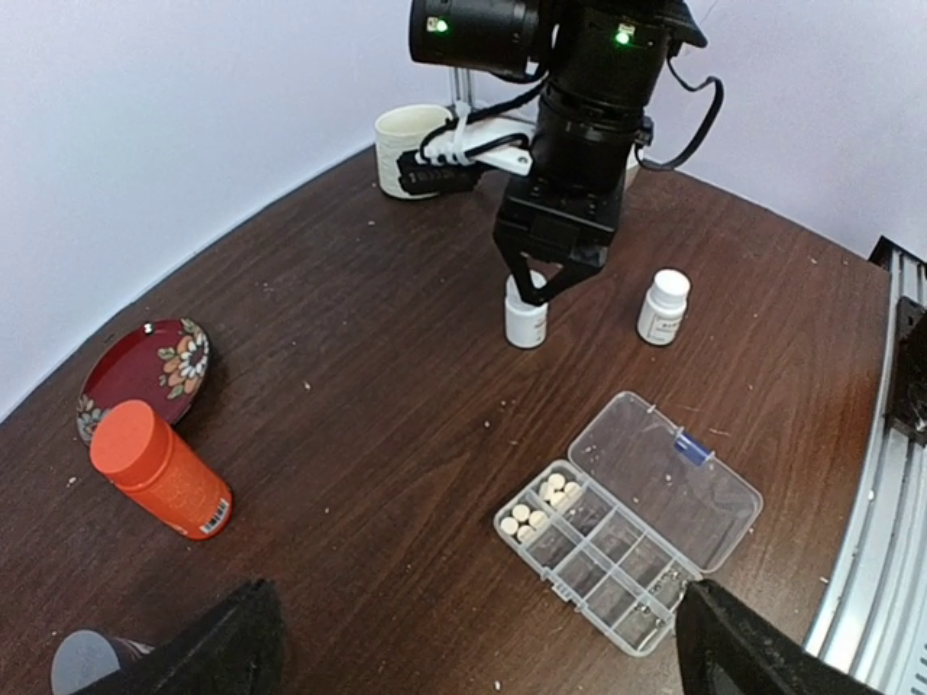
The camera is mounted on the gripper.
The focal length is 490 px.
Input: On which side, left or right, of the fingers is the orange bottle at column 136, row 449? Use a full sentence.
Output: The orange bottle at column 136, row 449 is positioned to the gripper's left.
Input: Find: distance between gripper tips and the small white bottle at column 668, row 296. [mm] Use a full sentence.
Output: The gap between the jaw tips and the small white bottle at column 668, row 296 is about 312 mm.
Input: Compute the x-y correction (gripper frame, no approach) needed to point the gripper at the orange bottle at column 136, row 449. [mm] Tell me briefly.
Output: You'd move 196 mm left and 52 mm down.
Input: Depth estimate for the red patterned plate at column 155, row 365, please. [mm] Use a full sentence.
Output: The camera sees the red patterned plate at a depth of 401 mm.
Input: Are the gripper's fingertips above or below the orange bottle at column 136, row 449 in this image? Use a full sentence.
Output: The gripper's fingertips appear below the orange bottle at column 136, row 449 in the image.
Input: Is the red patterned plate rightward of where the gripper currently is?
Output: No.
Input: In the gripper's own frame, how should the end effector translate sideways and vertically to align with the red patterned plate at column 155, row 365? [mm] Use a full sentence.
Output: It's 314 mm left and 81 mm down in the gripper's frame.
